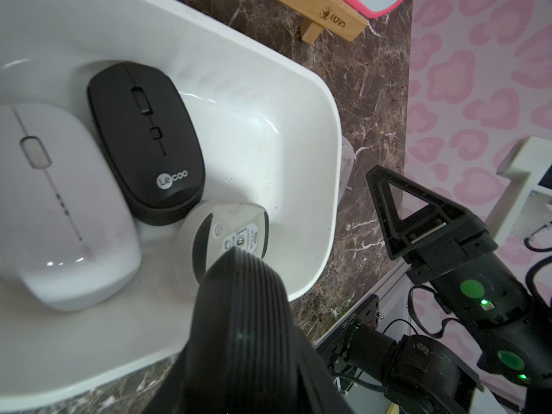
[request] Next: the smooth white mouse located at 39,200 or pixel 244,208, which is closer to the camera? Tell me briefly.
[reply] That would be the smooth white mouse located at 39,200.
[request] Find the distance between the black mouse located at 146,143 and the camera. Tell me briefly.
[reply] The black mouse located at 146,143 sits about 0.135 m away.
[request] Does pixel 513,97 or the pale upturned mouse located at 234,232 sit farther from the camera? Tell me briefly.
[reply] I think pixel 513,97.
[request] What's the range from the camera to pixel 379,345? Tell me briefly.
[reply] It's 0.382 m away.
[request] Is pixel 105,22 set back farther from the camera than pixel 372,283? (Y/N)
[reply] N.
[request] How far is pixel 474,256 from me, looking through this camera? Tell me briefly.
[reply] Around 0.206 m.
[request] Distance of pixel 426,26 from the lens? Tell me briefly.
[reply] Maybe 0.514 m.
